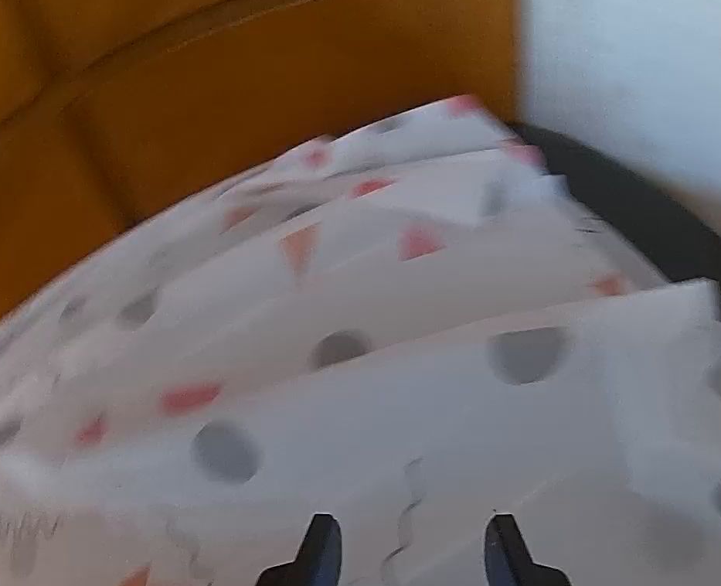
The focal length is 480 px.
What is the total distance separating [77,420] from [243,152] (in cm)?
23.9

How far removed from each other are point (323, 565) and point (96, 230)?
14.00 inches

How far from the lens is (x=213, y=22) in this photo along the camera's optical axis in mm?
304

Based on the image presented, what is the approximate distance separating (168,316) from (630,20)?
0.405 metres

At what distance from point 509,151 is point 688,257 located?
0.471 ft

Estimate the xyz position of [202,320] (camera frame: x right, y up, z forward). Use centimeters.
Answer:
(-9.5, -1.3, 27.4)

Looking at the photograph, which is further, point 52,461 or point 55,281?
point 55,281

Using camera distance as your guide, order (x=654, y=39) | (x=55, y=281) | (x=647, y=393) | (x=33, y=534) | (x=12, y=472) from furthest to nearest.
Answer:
(x=55, y=281) > (x=654, y=39) > (x=12, y=472) > (x=33, y=534) > (x=647, y=393)

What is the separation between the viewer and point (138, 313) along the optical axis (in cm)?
26.9

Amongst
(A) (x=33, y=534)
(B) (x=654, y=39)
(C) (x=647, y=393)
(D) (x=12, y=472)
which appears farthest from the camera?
(B) (x=654, y=39)

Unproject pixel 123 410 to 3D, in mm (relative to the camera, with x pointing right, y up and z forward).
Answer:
(-143, -62, 253)

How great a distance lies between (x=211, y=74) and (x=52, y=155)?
0.133 meters

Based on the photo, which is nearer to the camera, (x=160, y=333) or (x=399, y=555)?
(x=399, y=555)

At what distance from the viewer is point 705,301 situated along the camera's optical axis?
0.615 feet

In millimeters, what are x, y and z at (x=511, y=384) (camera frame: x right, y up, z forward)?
(58, -35, 176)

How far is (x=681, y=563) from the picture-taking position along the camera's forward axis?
0.140 m

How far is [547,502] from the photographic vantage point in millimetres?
174

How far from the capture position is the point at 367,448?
188 millimetres

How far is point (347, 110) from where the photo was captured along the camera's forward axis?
15.48 inches

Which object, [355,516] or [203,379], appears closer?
[355,516]

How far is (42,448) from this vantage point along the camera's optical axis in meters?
0.236

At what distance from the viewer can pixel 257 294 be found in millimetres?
282

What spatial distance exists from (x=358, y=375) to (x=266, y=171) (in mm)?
225
